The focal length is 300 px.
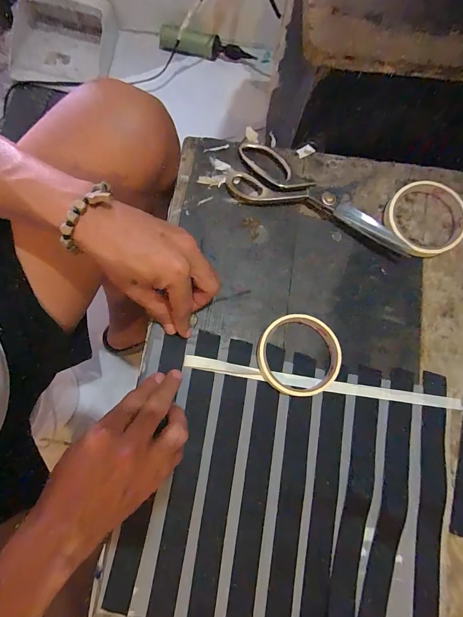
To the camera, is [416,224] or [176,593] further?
[416,224]

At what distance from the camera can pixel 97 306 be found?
64.1cm

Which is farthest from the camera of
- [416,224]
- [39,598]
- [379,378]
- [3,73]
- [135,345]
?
[3,73]

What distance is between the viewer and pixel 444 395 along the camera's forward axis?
35.1cm

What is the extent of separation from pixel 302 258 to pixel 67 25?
3.438 feet

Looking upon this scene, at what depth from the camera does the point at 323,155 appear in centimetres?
40.6

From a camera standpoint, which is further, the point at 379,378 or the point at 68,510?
the point at 379,378

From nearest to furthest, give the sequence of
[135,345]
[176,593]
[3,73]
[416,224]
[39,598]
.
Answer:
1. [39,598]
2. [176,593]
3. [416,224]
4. [135,345]
5. [3,73]

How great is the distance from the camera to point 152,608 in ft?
0.842

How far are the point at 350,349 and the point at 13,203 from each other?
35.9 centimetres

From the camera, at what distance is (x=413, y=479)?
0.328 m

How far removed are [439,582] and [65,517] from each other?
0.364 meters

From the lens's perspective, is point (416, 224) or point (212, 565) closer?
point (212, 565)

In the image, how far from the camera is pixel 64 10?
849mm

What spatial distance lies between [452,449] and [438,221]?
0.263 metres

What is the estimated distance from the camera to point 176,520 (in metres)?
0.295

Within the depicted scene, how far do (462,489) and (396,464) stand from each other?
2.69 inches

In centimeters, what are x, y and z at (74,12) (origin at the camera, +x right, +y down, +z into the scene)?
(-43.1, -79.2, 84.9)

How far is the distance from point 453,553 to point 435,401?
14.9cm

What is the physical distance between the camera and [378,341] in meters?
0.361

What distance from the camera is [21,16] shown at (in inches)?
35.13

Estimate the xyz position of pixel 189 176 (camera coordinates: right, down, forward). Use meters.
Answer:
(-0.054, -0.158, 0.382)

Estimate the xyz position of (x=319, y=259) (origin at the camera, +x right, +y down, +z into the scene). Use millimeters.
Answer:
(99, -55, 375)
